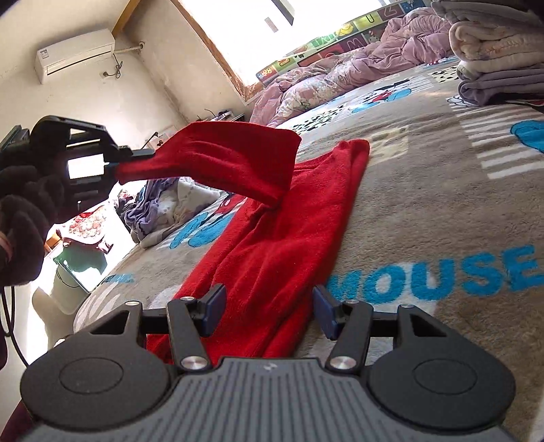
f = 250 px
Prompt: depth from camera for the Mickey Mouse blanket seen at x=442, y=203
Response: 0.163 m

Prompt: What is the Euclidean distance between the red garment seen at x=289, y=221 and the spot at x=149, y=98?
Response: 2.521 m

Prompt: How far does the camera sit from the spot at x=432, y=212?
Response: 0.164 m

